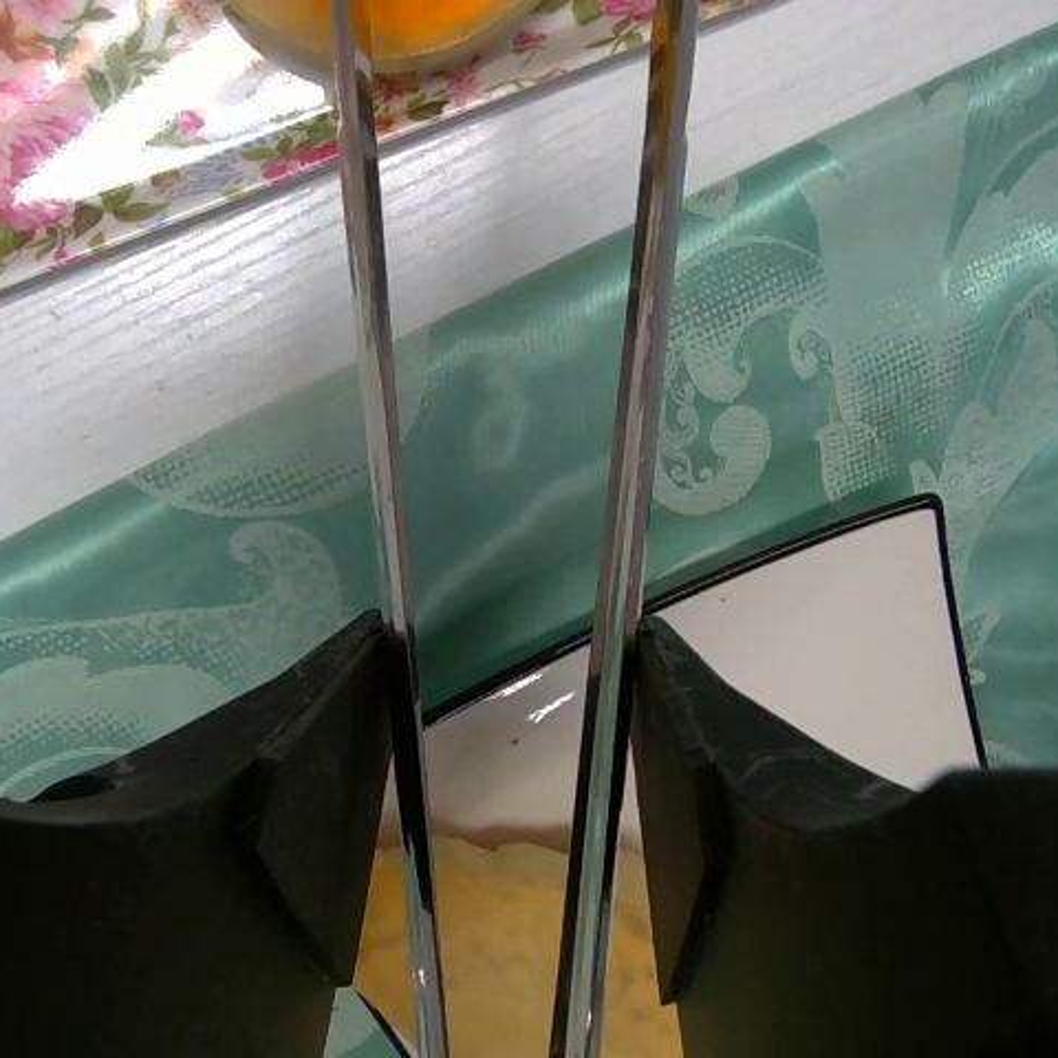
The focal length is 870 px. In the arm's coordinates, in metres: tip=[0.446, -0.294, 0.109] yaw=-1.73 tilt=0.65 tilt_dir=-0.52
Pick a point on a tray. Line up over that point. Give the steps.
Tray: at (34, 133)
Where the gripper would land: (444, 513)
Gap right in the image ≈ -0.085 m
Gap up in the image ≈ 0.091 m
Image right, in the arm's axes = (cos(yaw), sin(yaw)) = (cos(-1.73), sin(-1.73)) = (-0.159, -0.987)
Image up, in the arm's axes = (-sin(yaw), cos(yaw)) = (0.987, -0.159)
Move = gap right * image right + gap up * image up = -0.085 * (-0.159, -0.987) + 0.091 * (0.987, -0.159) = (0.103, 0.069) m
Target = tip + move = (0.446, -0.294) + (0.103, 0.069) = (0.549, -0.225) m
Distance to move = sqrt(0.103^2 + 0.069^2) = 0.124 m
Already lined up (within 0.02 m)? 0.124 >= 0.02, so no
